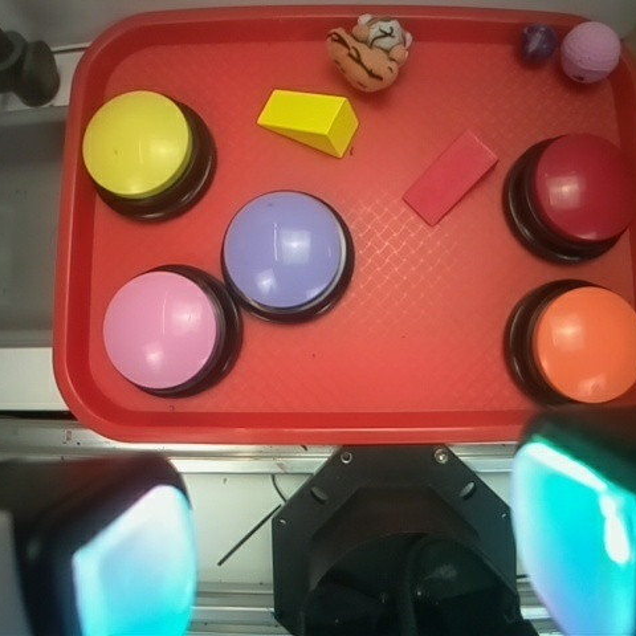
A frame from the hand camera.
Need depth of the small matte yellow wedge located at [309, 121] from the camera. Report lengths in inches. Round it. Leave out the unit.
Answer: 11
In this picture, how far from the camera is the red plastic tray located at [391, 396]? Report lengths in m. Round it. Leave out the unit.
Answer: 0.29
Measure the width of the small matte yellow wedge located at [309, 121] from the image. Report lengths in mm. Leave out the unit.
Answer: 33
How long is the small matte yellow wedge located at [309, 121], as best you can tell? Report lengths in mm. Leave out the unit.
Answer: 65
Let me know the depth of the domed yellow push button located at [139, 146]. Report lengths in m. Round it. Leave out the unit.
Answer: 0.26
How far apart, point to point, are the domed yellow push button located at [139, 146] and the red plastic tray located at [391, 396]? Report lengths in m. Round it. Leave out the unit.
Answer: 0.22
